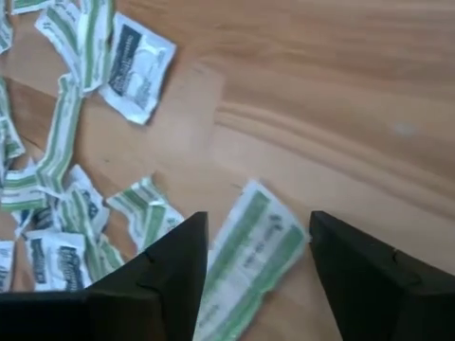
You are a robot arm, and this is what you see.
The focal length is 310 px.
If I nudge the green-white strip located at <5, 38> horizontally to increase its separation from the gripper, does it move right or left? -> Left.
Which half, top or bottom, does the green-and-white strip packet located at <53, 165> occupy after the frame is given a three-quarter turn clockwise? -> Bottom.
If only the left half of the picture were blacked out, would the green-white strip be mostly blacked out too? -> Yes.
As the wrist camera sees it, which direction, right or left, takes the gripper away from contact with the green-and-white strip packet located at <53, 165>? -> Right.
